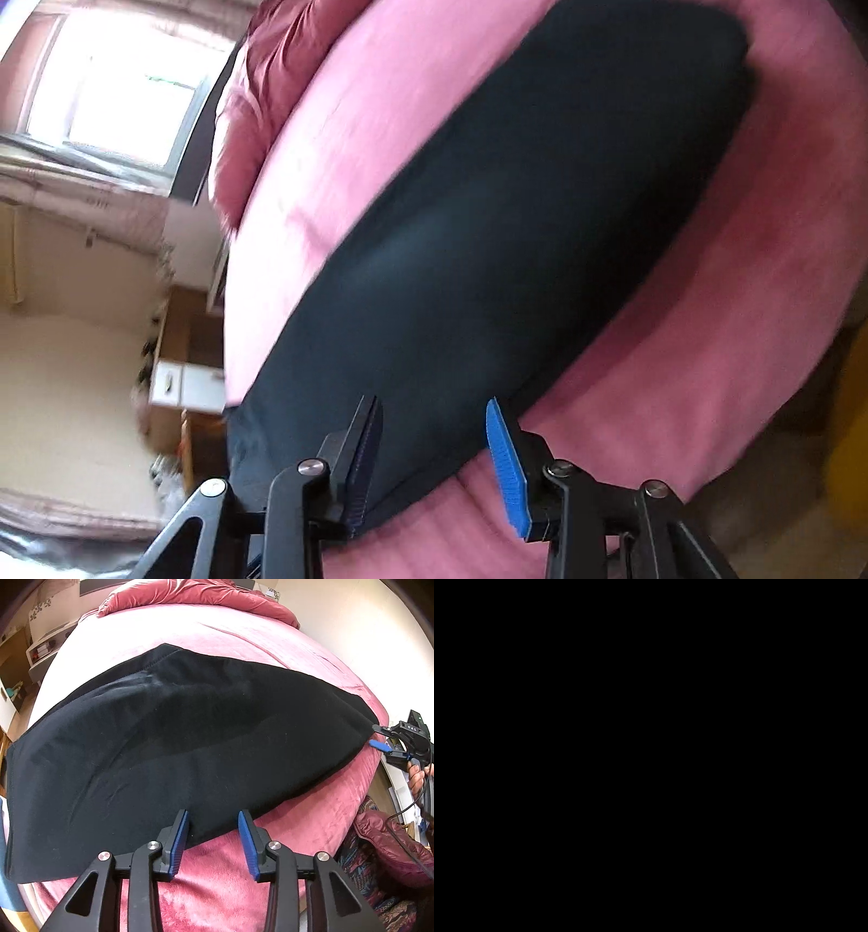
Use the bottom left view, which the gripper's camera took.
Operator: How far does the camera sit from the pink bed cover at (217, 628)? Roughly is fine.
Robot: about 0.37 metres
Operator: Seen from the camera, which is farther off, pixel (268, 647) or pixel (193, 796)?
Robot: pixel (268, 647)
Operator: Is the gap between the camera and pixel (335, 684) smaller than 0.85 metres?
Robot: yep
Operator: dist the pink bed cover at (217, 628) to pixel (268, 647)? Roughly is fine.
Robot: about 0.16 metres
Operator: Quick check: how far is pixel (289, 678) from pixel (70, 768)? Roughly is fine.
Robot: about 0.32 metres
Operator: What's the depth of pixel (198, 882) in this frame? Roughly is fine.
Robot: about 0.13 metres
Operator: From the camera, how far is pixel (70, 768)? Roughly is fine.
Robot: about 0.11 metres
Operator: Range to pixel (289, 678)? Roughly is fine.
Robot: about 0.23 metres
